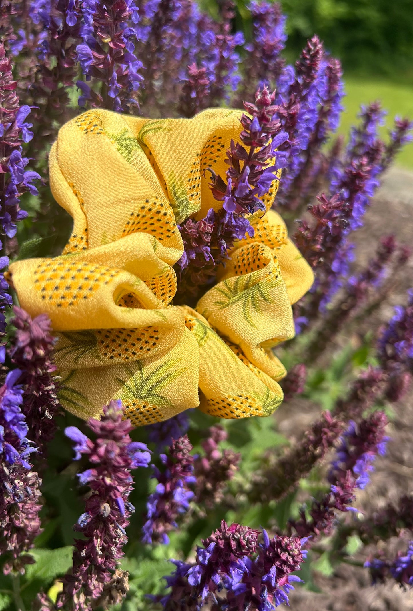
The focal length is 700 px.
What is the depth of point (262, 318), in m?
0.28
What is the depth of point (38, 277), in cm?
23.1
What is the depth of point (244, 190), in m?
0.26
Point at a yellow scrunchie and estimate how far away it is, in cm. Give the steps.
Position in the image: (141, 275)
Edge pixels: (104, 111), (202, 409)
Span in pixels = √((202 − 104)² + (409 − 111)²) = 314 px
True span ≈ 11.8 cm
Depth = focal length × true span / span in pixels = 700 × 11.8 / 314 = 26.3 cm
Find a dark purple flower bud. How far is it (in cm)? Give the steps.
Position in the image: (37, 374)
Edge pixels: (23, 310), (44, 451)
Span in pixels = √((44 − 23)² + (451 − 310)²) = 143 px
True span ≈ 4.7 cm
Depth = focal length × true span / span in pixels = 700 × 4.7 / 143 = 23.0 cm
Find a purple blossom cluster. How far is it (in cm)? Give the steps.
Position in the image: (234, 195)
Edge pixels: (187, 296), (273, 94)
Span in pixels = √((273 − 187)² + (296 − 94)²) = 220 px
True span ≈ 8.4 cm
Depth = focal length × true span / span in pixels = 700 × 8.4 / 220 = 26.7 cm
